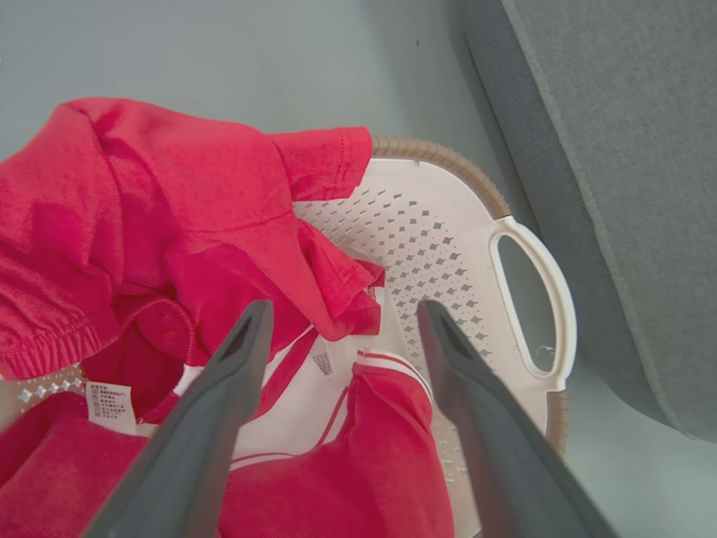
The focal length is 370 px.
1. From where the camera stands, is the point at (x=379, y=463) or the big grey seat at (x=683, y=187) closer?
The point at (x=379, y=463).
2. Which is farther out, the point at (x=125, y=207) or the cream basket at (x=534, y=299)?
The cream basket at (x=534, y=299).
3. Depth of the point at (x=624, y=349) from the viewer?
331 millimeters.
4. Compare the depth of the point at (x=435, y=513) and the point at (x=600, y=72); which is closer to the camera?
The point at (x=435, y=513).
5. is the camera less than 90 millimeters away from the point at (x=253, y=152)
Nope.
